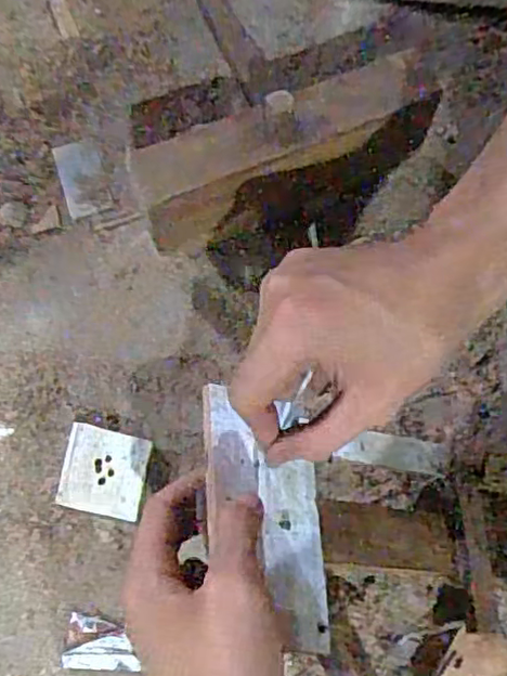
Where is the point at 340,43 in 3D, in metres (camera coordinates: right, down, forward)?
(0.061, -0.206, 0.497)

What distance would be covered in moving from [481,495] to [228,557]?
202mm

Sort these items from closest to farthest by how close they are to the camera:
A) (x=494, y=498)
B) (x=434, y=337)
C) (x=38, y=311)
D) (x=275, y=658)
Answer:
(x=275, y=658), (x=434, y=337), (x=494, y=498), (x=38, y=311)

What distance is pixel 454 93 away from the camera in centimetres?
49.4

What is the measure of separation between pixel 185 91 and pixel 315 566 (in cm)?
34.1

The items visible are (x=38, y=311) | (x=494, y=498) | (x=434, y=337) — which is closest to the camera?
(x=434, y=337)

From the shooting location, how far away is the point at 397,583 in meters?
0.418

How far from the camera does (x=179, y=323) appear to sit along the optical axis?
452 millimetres

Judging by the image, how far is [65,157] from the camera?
0.487 metres

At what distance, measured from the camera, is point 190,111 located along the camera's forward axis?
19.52 inches

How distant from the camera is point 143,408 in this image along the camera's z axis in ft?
1.439

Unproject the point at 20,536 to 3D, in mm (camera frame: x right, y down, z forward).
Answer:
(-145, 123, 411)

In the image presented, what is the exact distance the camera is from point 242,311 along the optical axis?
0.451 metres

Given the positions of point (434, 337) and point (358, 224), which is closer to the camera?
point (434, 337)

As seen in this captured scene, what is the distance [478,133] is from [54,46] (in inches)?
12.00

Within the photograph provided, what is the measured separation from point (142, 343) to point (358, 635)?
228mm

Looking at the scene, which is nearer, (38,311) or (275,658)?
(275,658)

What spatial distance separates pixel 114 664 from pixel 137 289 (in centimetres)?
23.6

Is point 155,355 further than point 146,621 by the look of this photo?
Yes

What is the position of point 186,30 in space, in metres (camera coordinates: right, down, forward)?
(-0.048, -0.220, 0.505)

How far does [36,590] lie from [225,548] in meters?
0.182

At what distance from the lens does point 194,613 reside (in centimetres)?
26.9

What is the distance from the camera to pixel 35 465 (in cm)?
42.6
